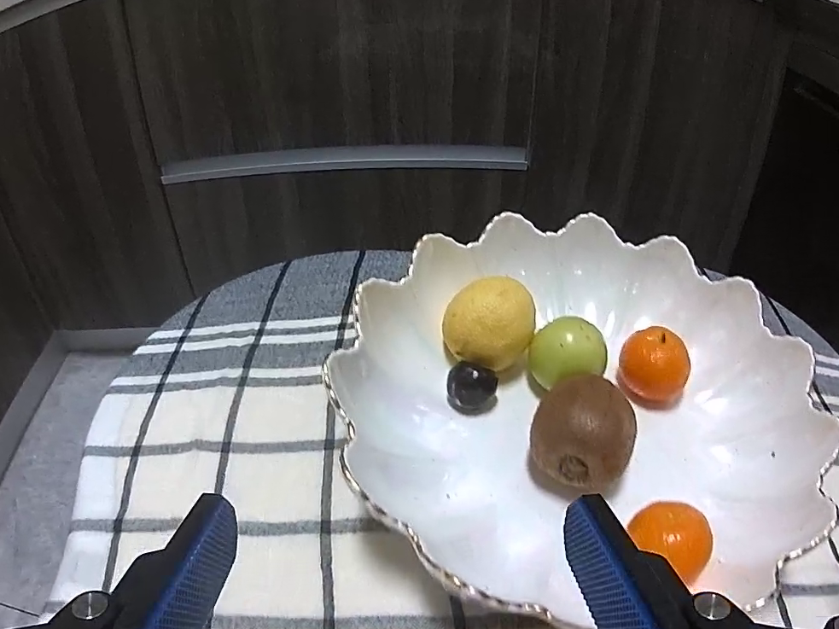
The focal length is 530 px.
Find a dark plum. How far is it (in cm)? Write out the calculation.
Pixel: (473, 387)
Opposite edges: (471, 363), (471, 415)
Size in pixels = 415 - 363 = 52 px
Physical size ~ 3.1 cm
Distance = focal length * physical size / size in pixels = 530 * 3.1 / 52 = 31.6 cm
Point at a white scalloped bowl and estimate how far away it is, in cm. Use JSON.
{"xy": [757, 433], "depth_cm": 26.4}
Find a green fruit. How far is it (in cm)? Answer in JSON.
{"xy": [567, 353], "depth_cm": 28.5}
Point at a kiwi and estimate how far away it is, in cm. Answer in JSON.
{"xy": [584, 433], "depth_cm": 24.1}
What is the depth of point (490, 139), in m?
0.726
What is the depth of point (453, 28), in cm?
60.6
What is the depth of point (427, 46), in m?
0.626
